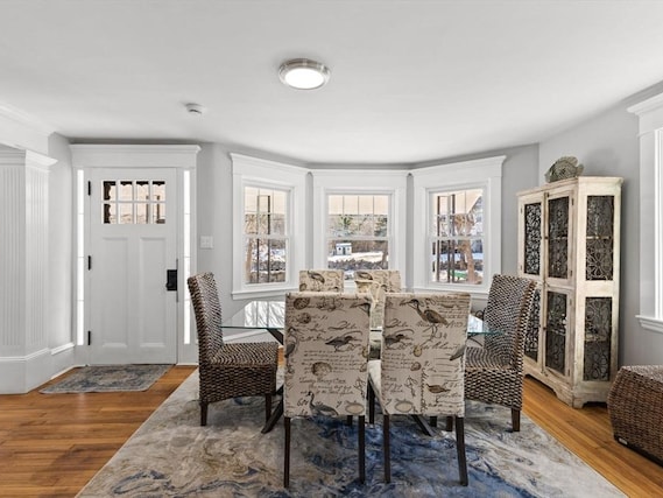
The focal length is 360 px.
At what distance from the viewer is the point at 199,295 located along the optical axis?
94.3 inches

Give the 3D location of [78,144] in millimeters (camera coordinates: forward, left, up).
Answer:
(3557, 2577, 1068)

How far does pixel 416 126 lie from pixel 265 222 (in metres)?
2.01

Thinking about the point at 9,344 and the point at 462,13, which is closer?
the point at 462,13

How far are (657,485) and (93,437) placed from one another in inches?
127

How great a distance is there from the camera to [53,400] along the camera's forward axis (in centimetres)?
280

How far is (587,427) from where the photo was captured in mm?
2523

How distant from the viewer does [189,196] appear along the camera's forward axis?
3675 mm

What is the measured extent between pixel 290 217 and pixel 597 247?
304 centimetres

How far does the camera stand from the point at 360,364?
1.90m

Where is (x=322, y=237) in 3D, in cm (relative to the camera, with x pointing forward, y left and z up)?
(458, 13, 15)

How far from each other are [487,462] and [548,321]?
153 cm

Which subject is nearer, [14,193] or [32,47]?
[32,47]

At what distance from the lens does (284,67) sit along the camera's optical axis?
211 centimetres

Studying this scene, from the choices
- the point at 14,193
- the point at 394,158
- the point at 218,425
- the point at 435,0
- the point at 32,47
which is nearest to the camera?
the point at 435,0

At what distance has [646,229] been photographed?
2.67 meters

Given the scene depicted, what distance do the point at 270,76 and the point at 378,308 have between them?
1.80 m

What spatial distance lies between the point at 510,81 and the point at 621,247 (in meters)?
1.60

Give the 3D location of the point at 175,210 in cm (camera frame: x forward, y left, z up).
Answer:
(365, 162, 40)

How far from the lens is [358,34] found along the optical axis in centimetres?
182

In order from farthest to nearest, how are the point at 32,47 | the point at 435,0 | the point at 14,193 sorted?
the point at 14,193
the point at 32,47
the point at 435,0

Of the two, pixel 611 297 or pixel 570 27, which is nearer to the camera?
pixel 570 27

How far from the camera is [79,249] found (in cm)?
360
